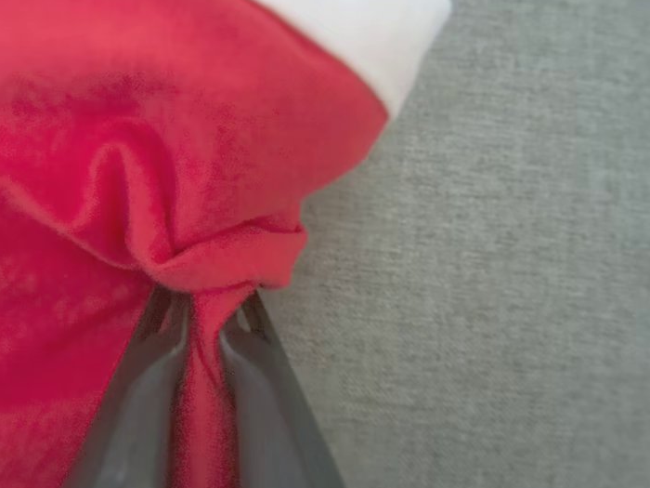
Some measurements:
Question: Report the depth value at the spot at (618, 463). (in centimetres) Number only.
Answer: 11.4

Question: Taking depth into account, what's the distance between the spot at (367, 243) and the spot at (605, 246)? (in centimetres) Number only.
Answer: 5.3

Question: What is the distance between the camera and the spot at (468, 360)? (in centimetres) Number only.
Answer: 11.1

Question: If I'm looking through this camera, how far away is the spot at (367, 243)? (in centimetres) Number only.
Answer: 11.0

